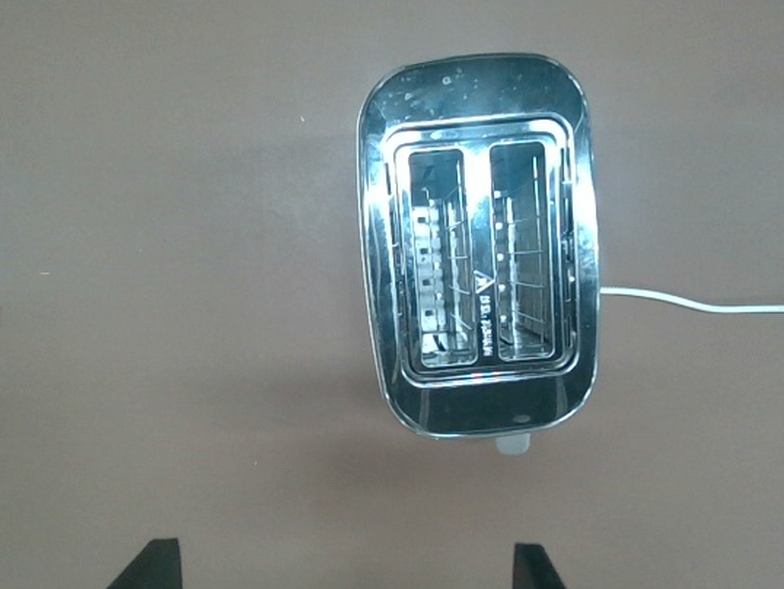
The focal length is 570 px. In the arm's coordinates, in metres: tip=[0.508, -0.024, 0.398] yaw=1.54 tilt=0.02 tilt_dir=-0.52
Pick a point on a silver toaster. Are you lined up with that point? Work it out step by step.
Silver toaster: pixel (478, 239)
Going straight down, the gripper lands at: (378, 357)
Offset right in the image ~ 0.071 m
Offset up in the image ~ 0.103 m
Image right, in the arm's axes = (cos(yaw), sin(yaw)) = (cos(1.54), sin(1.54)) = (0.031, 1.000)
Image up, in the arm's axes = (-sin(yaw), cos(yaw)) = (-1.000, 0.031)
Move = offset right * image right + offset up * image up = 0.071 * (0.031, 1.000) + 0.103 * (-1.000, 0.031) = (-0.101, 0.074) m
New position = tip + move = (0.508, -0.024) + (-0.101, 0.074) = (0.407, 0.050) m
Length of the move = sqrt((-0.101)**2 + 0.074**2) = 0.125 m
Lined up (within 0.02 m)? 0.125 >= 0.02, so no
